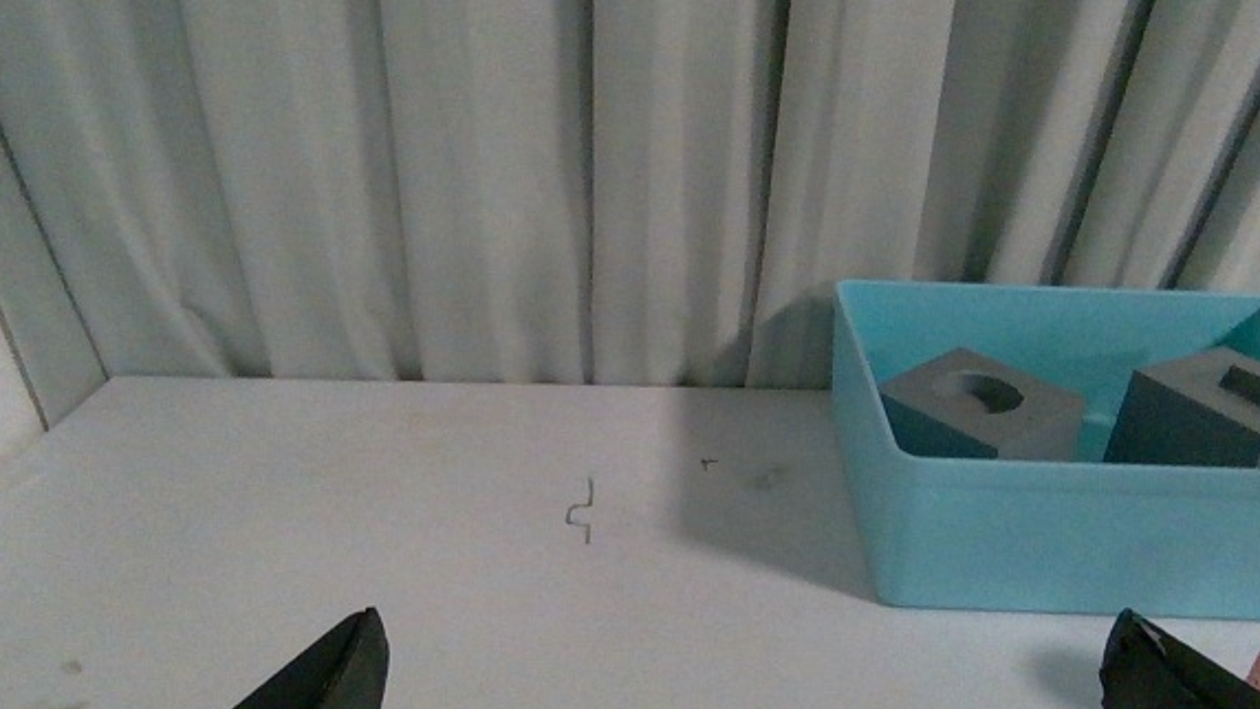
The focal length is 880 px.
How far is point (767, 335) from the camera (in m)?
0.66
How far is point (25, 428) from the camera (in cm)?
61.2
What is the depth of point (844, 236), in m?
0.61
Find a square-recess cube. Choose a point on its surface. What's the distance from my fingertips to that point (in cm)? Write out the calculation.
Where the fingertips would meet: at (724, 621), depth ≈ 10.2 cm
Square-recess cube: at (968, 406), depth ≈ 51.3 cm
Ahead = object depth − fingertip depth = 51.3 − 10.2 = 41.1 cm
Right of the fingertips ≈ 17.9 cm
Down from the fingertips ≈ -3.9 cm
Distance = √(ahead² + right² + down²) = √(41.1² + 17.9² + (-3.9)²) = 45.0 cm
